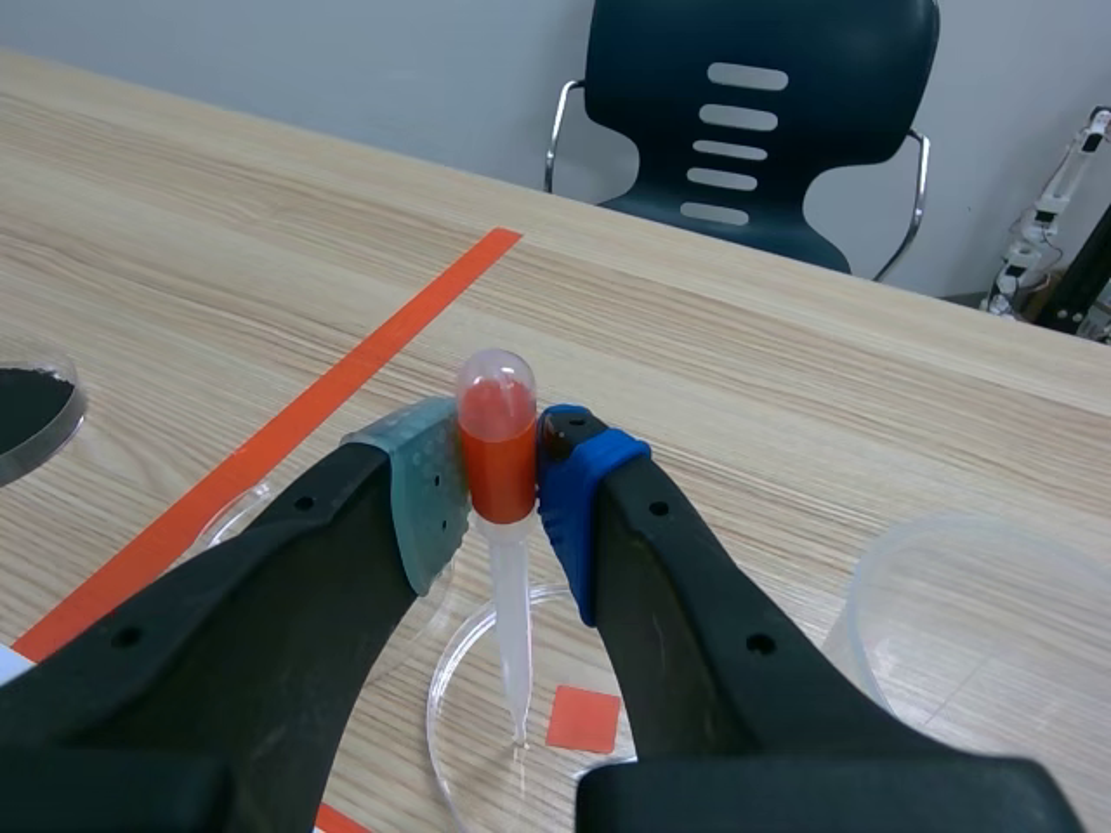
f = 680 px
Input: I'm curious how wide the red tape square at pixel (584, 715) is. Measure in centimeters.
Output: 2.1 cm.
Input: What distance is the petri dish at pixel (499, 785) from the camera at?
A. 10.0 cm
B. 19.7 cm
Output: B. 19.7 cm
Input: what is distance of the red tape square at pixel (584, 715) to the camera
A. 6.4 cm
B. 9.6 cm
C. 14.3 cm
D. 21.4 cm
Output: D. 21.4 cm
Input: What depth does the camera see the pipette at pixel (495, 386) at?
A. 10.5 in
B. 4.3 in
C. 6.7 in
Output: B. 4.3 in
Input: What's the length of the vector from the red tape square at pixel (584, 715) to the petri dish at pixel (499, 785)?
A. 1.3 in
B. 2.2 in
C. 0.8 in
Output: A. 1.3 in
